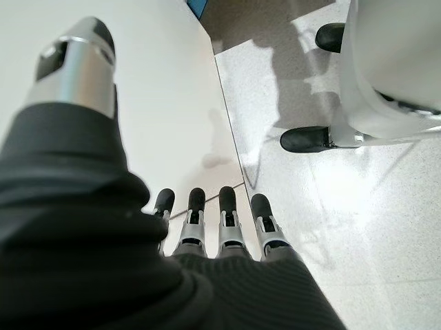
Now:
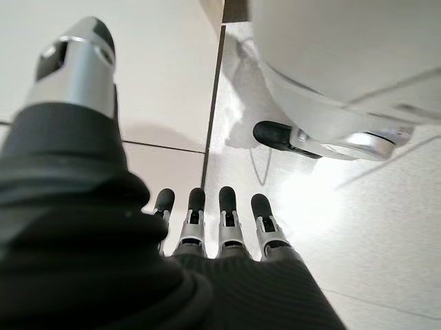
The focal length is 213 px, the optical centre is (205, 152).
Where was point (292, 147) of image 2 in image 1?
[330, 145]
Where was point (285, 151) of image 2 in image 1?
[322, 152]
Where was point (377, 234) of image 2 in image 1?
out of view
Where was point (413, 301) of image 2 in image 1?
out of view
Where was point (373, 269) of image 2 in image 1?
out of view
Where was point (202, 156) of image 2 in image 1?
[244, 186]
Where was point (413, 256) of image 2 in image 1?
out of view
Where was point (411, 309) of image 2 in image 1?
out of view
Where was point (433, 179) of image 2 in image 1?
out of view
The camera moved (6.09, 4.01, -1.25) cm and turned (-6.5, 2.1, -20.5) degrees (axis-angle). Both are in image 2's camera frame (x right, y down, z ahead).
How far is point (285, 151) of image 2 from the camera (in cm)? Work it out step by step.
Match in image 1: (322, 152)
Lens distortion: small
Without the rotation = (322, 152) rotated by (6.5, -2.1, 20.5) degrees = (309, 167)
Shift in x = 309 - 285 = 24 px
Pixels from centre = 309 - 205 = 104 px
Depth = (focal length * move right - pixels from centre * move ahead) / shift = (213 * 6.09 - 104 * (-1.25)) / 24 = (1297.17 - (-130)) / 24 = 1427.17 / 24 = 59.5 cm
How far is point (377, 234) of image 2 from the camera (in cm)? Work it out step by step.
Match in image 1: out of view, so can't triangulate
Depth: about 53.3 cm
